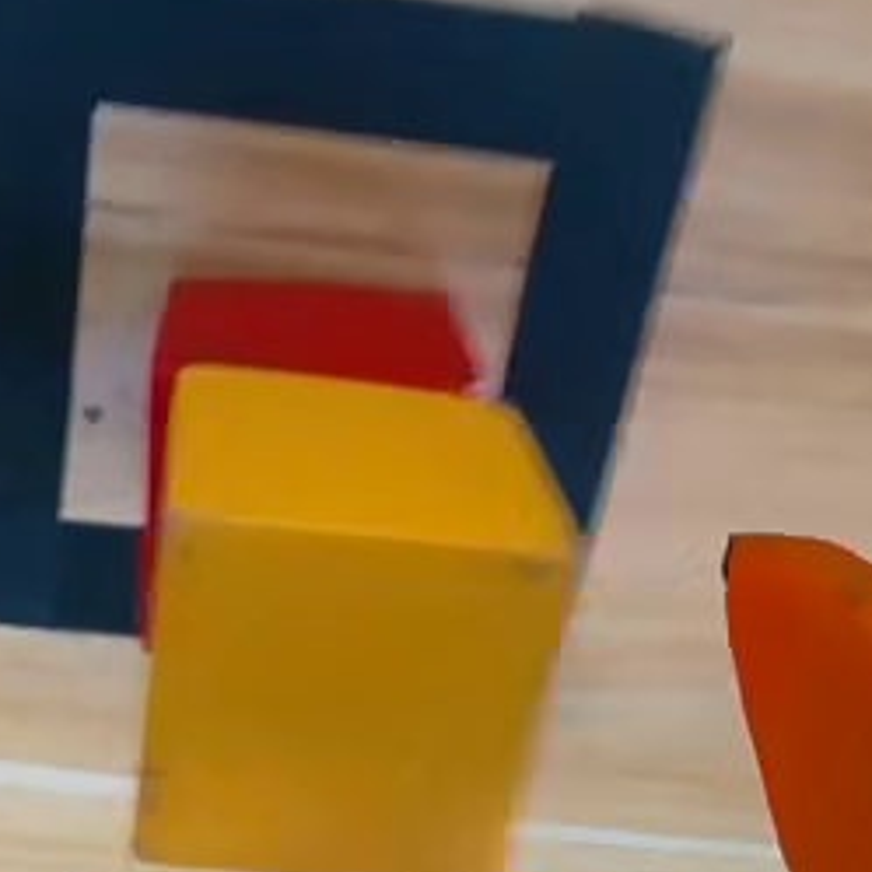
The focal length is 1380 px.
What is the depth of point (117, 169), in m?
0.188
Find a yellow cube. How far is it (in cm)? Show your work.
Position in the image: (369, 541)
Edge pixels: (155, 611), (556, 648)
Apparent size = √((556 - 155)² + (648 - 611)²) = 403 px
Real size ≈ 3.8 cm
Depth = focal length × real size / apparent size = 1380 × 3.8 / 403 = 13.0 cm
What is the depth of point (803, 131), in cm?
18.6
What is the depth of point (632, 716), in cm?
22.7
